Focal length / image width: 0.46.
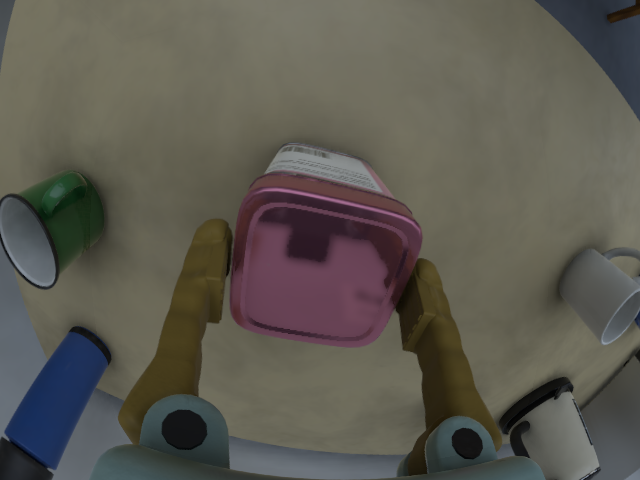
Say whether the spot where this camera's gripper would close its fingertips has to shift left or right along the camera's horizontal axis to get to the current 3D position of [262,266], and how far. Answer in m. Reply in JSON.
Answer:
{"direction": "left", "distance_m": 0.023}

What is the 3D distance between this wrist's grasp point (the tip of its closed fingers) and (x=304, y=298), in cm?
1.6

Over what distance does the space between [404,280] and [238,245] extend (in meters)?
0.07

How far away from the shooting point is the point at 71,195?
0.18m

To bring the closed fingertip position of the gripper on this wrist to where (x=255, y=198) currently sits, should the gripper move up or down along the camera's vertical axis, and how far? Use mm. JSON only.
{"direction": "up", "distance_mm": 28}

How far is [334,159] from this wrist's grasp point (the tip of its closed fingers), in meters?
0.08

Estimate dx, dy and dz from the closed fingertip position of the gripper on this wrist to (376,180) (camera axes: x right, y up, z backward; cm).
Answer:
(3.2, 4.6, -2.4)

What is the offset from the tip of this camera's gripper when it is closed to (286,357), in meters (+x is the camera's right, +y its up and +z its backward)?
(-0.038, -0.120, -0.177)

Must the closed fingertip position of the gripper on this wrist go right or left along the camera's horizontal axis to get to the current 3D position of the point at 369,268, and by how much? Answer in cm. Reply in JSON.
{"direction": "right", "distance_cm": 2.1}

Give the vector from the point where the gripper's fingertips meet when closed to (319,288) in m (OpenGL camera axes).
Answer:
(0.000, -0.008, 0.010)

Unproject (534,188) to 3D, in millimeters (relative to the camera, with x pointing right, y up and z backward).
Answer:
(203, 49, -223)

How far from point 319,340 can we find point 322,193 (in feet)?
0.24

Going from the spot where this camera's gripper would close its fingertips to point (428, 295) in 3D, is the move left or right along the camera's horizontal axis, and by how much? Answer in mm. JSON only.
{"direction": "right", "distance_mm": 45}

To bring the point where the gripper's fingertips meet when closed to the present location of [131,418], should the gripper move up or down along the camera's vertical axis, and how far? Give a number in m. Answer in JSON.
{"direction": "down", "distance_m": 0.025}

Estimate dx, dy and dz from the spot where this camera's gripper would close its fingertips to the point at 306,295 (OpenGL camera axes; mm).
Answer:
(-5, -12, 8)

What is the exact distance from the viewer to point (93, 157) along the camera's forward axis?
7.93 inches

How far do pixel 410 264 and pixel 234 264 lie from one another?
0.07 m

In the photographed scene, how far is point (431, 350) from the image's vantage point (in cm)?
9.5

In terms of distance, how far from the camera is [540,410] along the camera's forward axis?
0.37 meters

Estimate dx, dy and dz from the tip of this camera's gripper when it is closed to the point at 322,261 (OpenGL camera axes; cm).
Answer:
(0.1, 0.4, 1.6)
